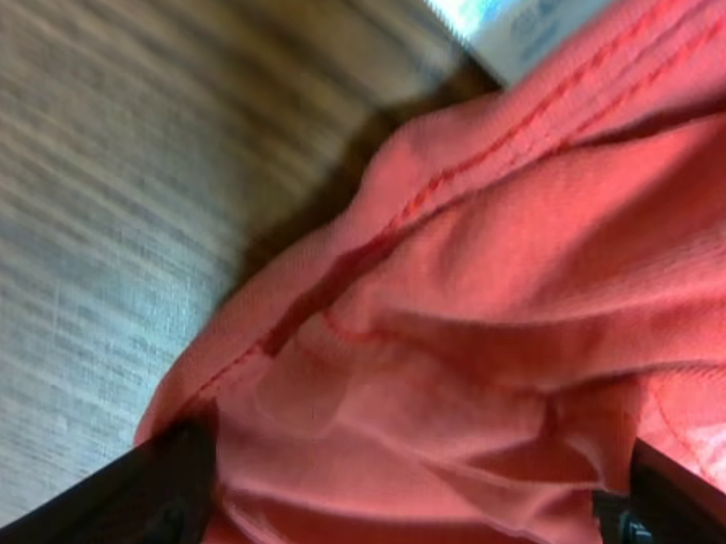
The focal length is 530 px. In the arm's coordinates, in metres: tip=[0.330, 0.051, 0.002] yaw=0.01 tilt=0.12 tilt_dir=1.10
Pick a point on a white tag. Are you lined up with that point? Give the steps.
White tag: pixel (514, 10)
Going straight down, the gripper lands at: (400, 445)
Offset right in the picture ~ 0.018 m
Offset up in the picture ~ 0.074 m
Picture right, in the arm's axes = (cos(yaw), sin(yaw)) = (cos(0.01), sin(0.01)) = (1.000, 0.010)
Picture up, in the arm's axes = (-sin(yaw), cos(yaw)) = (-0.010, 1.000)
Move = offset right * picture right + offset up * picture up = 0.018 * (1.000, 0.010) + 0.074 * (-0.010, 1.000) = (0.017, 0.074) m
Goal = tip + move = (0.330, 0.051) + (0.017, 0.074) = (0.347, 0.125) m
Distance to move = sqrt(0.017**2 + 0.074**2) = 0.076 m
Lined up (within 0.02 m)? 0.076 >= 0.02, so no
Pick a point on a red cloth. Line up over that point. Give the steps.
Red cloth: pixel (616, 263)
Going straight down, the gripper lands at: (400, 445)
Offset right in the picture ~ 0.035 m
Offset up in the picture ~ 0.036 m
Picture right, in the arm's axes = (cos(yaw), sin(yaw)) = (cos(0.01), sin(0.01)) = (1.000, 0.010)
Picture up, in the arm's axes = (-sin(yaw), cos(yaw)) = (-0.010, 1.000)
Move = offset right * picture right + offset up * picture up = 0.035 * (1.000, 0.010) + 0.036 * (-0.010, 1.000) = (0.035, 0.036) m
Goal = tip + move = (0.330, 0.051) + (0.035, 0.036) = (0.365, 0.087) m
Distance to move = sqrt(0.035**2 + 0.036**2) = 0.050 m
Lined up before the move (within 0.02 m)? 0.050 >= 0.02, so no
